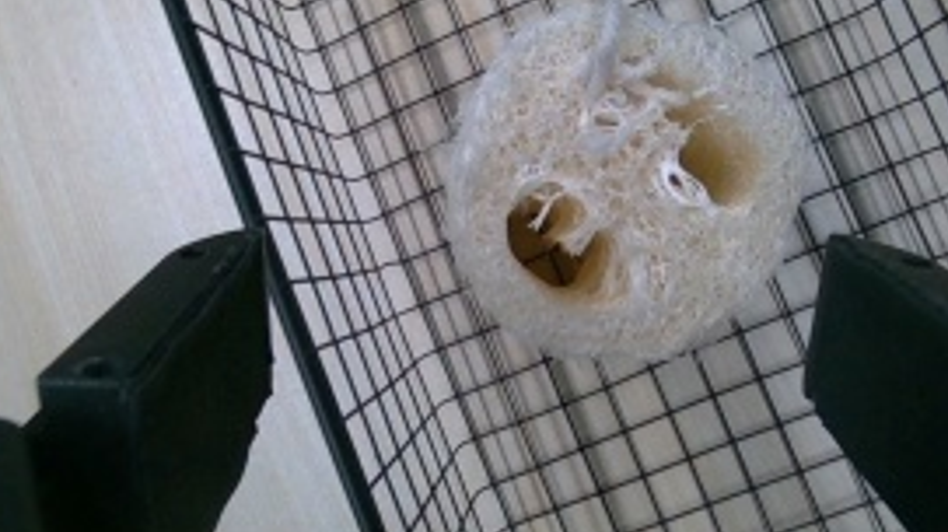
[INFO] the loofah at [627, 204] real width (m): 0.060
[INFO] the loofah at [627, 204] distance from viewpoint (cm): 13.0
